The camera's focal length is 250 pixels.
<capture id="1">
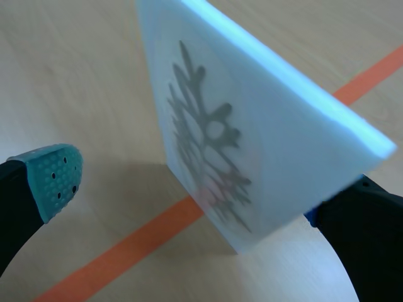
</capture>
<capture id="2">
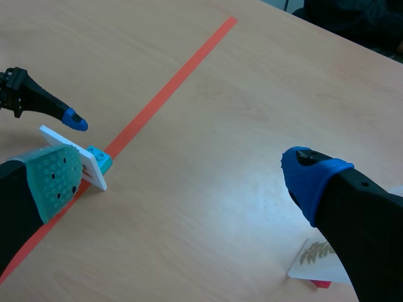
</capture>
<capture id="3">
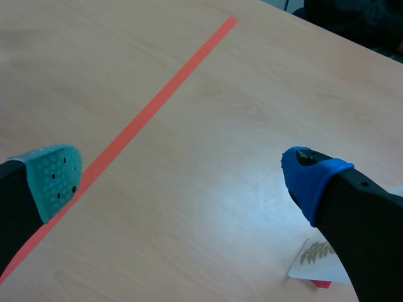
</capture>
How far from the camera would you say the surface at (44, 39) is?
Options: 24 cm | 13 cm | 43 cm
43 cm
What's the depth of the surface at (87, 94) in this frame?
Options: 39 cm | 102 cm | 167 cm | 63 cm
39 cm
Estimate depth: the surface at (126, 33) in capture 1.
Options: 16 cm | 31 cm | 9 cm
31 cm
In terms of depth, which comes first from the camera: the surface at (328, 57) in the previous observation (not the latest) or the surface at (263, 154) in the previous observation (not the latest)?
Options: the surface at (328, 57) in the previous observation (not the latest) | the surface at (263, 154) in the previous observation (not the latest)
the surface at (263, 154) in the previous observation (not the latest)
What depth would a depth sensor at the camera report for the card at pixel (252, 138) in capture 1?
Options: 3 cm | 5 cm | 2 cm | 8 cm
8 cm
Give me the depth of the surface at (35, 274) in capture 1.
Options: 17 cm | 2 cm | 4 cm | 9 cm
17 cm
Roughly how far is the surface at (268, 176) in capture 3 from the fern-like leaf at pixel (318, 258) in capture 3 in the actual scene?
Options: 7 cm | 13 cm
13 cm
